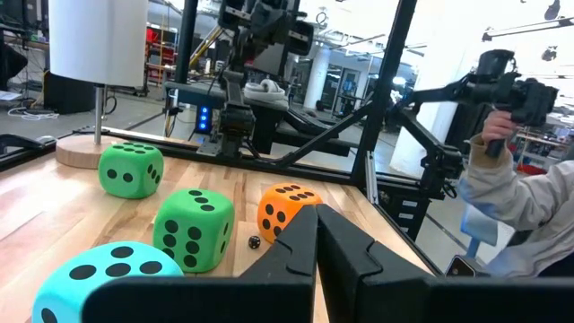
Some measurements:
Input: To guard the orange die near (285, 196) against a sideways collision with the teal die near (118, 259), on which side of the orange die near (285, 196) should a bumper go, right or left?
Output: left
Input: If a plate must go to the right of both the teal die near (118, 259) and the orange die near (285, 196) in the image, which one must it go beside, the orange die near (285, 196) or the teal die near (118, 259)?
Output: the orange die
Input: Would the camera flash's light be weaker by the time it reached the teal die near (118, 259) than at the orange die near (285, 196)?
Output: no
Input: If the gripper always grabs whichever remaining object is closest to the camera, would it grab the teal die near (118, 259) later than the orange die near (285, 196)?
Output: no
